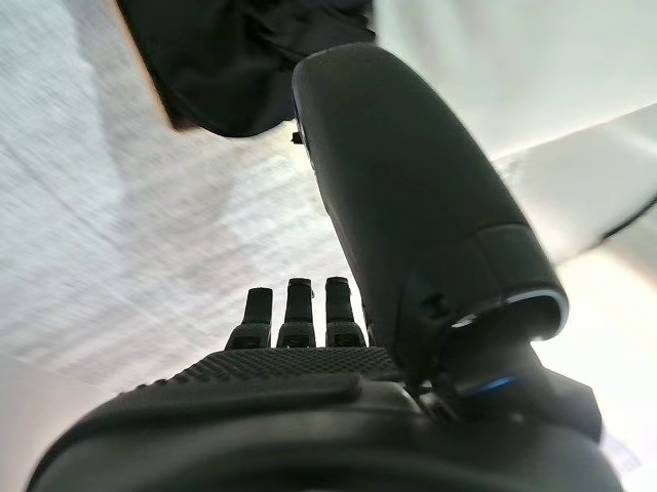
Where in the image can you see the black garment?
[240, 55]

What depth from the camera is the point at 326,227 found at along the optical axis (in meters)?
1.280

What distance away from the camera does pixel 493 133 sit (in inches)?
21.64
